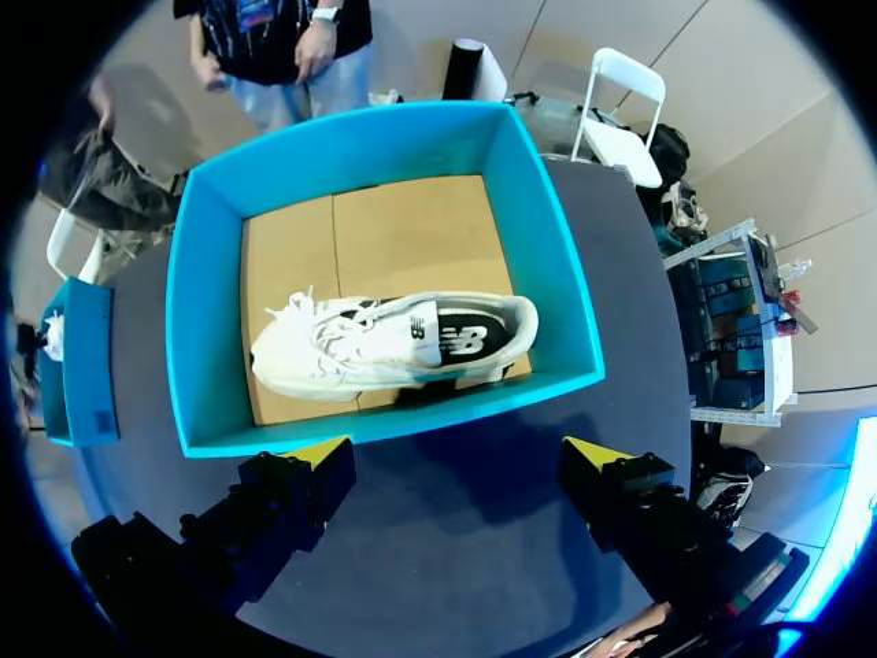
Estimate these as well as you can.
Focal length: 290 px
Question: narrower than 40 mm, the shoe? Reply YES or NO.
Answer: NO

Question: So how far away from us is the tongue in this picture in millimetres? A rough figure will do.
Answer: 227 mm

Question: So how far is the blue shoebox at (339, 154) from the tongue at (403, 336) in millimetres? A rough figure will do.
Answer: 230 mm

